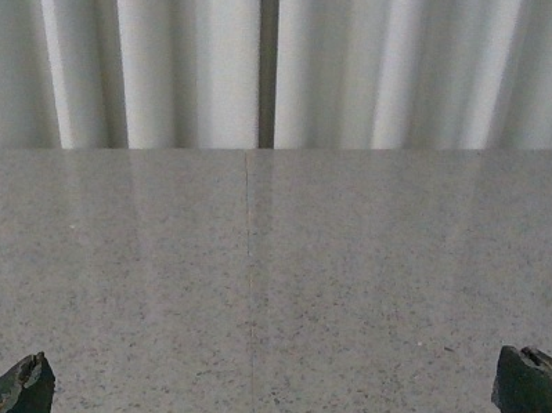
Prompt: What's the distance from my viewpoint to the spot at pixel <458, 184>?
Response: 61.3 cm from the camera.

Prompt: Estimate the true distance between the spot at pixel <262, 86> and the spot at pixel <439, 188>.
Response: Somewhere around 23.6 cm.

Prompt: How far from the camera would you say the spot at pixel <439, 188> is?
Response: Depth: 60.3 cm.

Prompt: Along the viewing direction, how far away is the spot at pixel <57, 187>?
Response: 55.7 cm.

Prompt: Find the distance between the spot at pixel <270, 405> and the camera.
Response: It's about 30.8 cm away.

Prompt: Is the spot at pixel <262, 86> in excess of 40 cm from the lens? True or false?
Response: true

